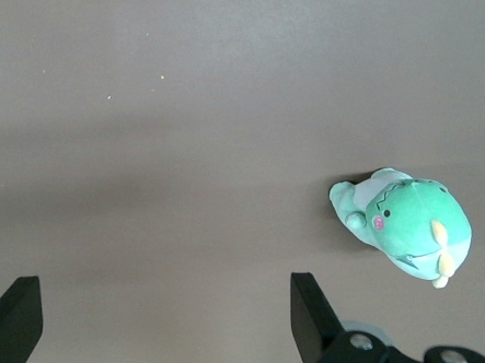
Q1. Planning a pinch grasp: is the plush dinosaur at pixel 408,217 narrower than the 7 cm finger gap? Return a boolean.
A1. False

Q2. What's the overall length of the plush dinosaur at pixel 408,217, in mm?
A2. Roughly 150 mm.

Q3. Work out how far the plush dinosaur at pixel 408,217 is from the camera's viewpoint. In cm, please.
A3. It's roughly 44.8 cm from the lens.

